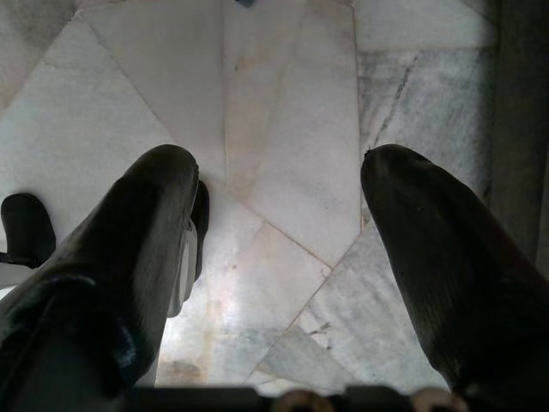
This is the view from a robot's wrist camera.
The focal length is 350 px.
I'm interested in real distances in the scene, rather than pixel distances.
The spot at pixel (x=160, y=16) lies at a distance from the spot at pixel (x=8, y=116) of about 12.3 inches.
The spot at pixel (x=194, y=78) appears at a camera distance of 23.8 inches.
The segment joining the spot at pixel (x=386, y=50) and the spot at pixel (x=31, y=212) has a length of 27.2 inches.
The spot at pixel (x=31, y=212) is at a depth of 23.6 inches.
Measured from the camera, the spot at pixel (x=160, y=16) is 23.4 inches away.
